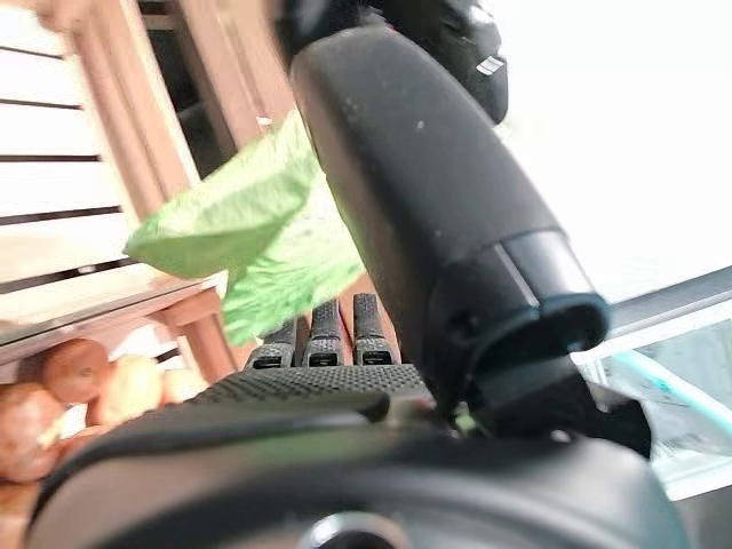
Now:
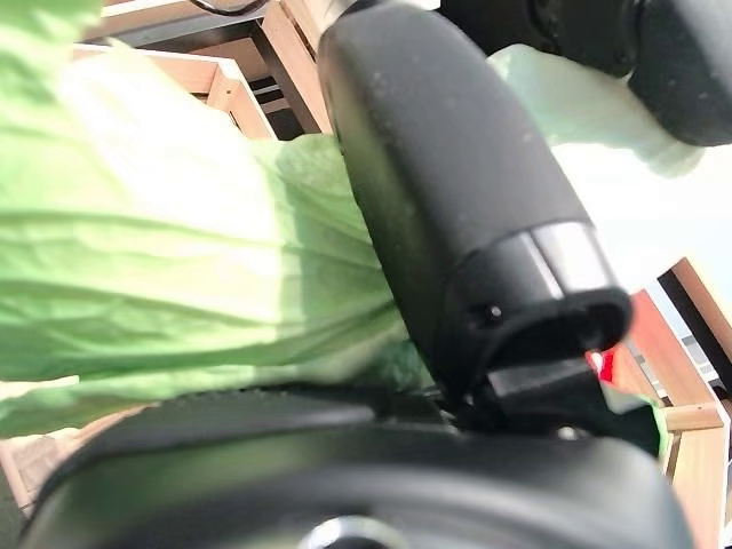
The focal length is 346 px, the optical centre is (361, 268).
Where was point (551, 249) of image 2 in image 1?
moved
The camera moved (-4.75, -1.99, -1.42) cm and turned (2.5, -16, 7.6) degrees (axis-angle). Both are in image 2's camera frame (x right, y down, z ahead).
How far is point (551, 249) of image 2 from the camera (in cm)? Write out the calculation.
In image 1: it moved, so can't triangulate
Estimated depth ≈ 5.2 cm
